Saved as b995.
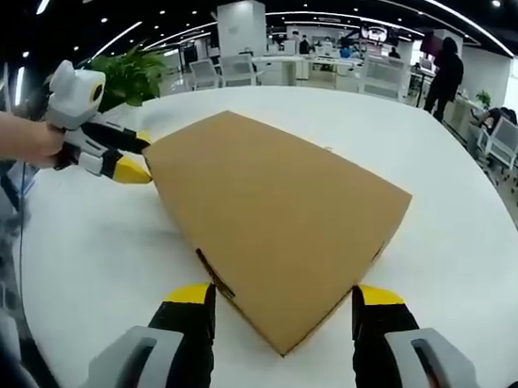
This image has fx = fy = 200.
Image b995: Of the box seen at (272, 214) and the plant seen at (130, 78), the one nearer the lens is the box.
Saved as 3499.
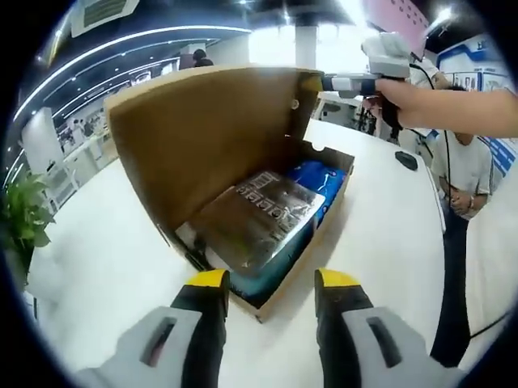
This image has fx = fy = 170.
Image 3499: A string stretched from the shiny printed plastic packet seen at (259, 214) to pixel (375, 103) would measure 23.1 centimeters.
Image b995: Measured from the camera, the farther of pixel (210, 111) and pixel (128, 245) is pixel (210, 111).
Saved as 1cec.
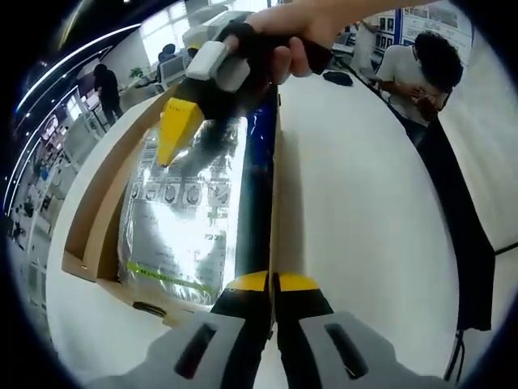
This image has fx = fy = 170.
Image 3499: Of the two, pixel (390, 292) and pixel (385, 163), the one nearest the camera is pixel (390, 292).
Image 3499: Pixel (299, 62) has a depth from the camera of 354.6 centimeters.
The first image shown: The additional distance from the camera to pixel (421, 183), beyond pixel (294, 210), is 13.8 centimeters.
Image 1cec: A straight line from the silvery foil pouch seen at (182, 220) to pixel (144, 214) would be 3.9 centimeters long.
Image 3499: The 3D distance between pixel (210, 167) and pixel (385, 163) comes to 50.9 centimeters.
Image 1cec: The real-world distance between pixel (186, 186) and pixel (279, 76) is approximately 13.0 centimeters.
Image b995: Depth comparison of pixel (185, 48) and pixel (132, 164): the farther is pixel (185, 48).
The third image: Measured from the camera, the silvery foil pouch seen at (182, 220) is 12.6 centimeters away.
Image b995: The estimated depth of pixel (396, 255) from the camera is 18.7 centimeters.
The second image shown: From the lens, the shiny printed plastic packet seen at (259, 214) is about 21.9 centimeters away.
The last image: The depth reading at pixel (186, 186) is 12.8 centimeters.
